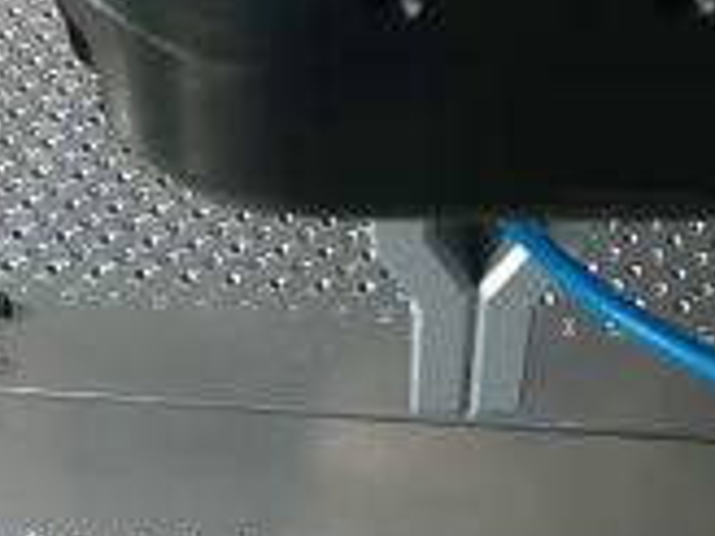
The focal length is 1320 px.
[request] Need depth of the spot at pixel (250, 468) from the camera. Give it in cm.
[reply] 52.2 cm.
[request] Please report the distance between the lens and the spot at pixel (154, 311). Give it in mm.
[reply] 576 mm.
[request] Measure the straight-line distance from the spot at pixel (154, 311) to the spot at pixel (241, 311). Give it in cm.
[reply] 3.8 cm.
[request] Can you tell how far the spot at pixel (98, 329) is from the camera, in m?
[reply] 0.569 m.
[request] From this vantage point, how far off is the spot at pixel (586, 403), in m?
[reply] 0.545 m.
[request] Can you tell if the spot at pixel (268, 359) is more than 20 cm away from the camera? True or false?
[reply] True.
